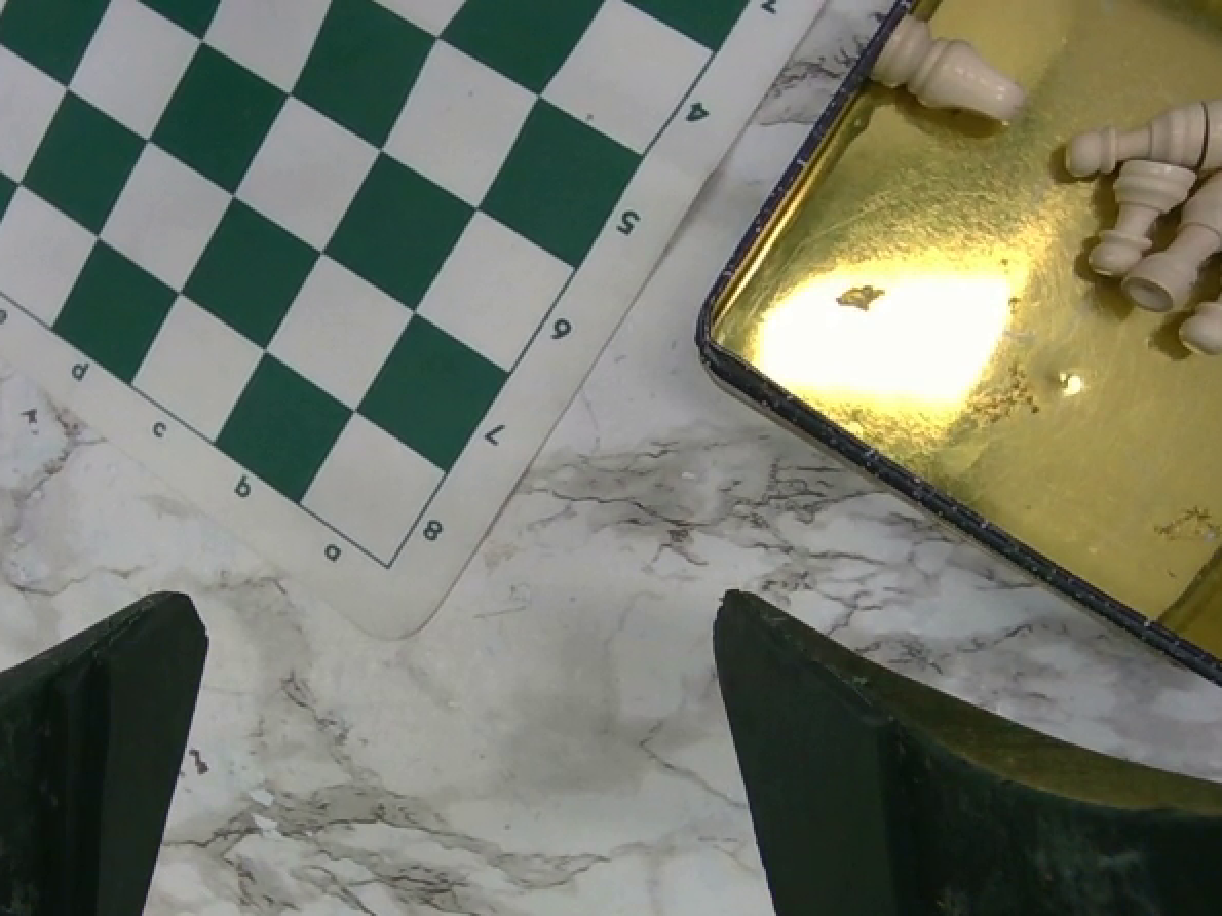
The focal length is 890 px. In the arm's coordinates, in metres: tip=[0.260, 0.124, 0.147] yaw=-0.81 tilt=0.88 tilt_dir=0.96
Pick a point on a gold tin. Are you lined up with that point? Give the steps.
Gold tin: pixel (1007, 393)
Going straight down, the gripper lands at: (567, 550)
Gap right in the image ~ 0.123 m
Gap up in the image ~ 0.044 m
Image right, in the arm's axes = (cos(yaw), sin(yaw)) = (cos(-0.81), sin(-0.81)) = (0.689, -0.724)
Image up, in the arm's axes = (-sin(yaw), cos(yaw)) = (0.724, 0.689)
Move = gap right * image right + gap up * image up = 0.123 * (0.689, -0.724) + 0.044 * (0.724, 0.689) = (0.117, -0.059) m
Goal = tip + move = (0.260, 0.124) + (0.117, -0.059) = (0.377, 0.065) m
Distance to move = sqrt(0.117**2 + (-0.059)**2) = 0.131 m
Lined up (within 0.02 m)? 0.131 >= 0.02, so no
